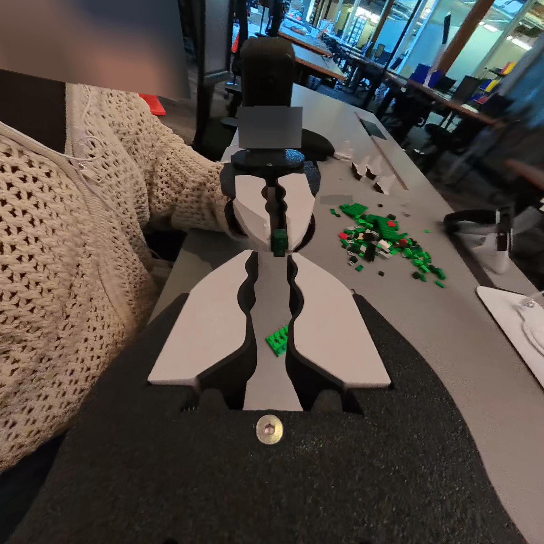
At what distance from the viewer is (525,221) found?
1.882m

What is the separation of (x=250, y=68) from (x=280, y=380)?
0.280 metres

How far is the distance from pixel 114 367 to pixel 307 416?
55 mm

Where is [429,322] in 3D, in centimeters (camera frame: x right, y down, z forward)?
(24.4, 7.9, 35.4)

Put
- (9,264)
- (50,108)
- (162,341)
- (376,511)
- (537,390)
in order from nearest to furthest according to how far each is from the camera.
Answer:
(376,511) → (162,341) → (9,264) → (50,108) → (537,390)

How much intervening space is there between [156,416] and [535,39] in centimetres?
700.6

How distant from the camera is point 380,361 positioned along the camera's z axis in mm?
68

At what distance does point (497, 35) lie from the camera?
418.8cm

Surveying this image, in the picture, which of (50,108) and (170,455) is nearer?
(170,455)

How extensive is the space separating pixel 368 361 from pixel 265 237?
0.104 meters

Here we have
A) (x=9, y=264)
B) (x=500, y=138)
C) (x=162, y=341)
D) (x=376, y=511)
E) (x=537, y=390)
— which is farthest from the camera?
(x=500, y=138)

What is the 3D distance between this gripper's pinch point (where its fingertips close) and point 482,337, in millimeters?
422

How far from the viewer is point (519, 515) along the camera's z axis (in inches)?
8.64

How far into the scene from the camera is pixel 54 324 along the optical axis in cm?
18.4

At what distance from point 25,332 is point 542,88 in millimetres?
6298

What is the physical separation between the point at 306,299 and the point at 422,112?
4.655m

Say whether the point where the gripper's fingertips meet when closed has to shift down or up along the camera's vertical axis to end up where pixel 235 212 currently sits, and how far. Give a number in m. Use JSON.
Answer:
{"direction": "up", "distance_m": 0.037}

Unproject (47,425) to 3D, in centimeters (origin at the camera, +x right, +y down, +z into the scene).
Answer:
(-19.3, 13.2, 19.6)

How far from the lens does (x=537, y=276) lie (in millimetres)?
2176

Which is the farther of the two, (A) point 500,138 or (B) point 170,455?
(A) point 500,138

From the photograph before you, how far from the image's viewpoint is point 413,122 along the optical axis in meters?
3.465

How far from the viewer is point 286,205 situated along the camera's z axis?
0.171 metres

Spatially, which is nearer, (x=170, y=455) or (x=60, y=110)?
(x=170, y=455)

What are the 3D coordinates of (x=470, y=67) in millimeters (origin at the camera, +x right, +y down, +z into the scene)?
(3897, -4020, 4476)

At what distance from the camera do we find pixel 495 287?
1.559 feet

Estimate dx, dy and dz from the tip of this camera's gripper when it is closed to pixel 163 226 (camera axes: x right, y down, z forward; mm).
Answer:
(-173, -63, 219)

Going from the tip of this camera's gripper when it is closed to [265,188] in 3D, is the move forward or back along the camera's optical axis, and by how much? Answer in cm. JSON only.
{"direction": "forward", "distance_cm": 5.0}
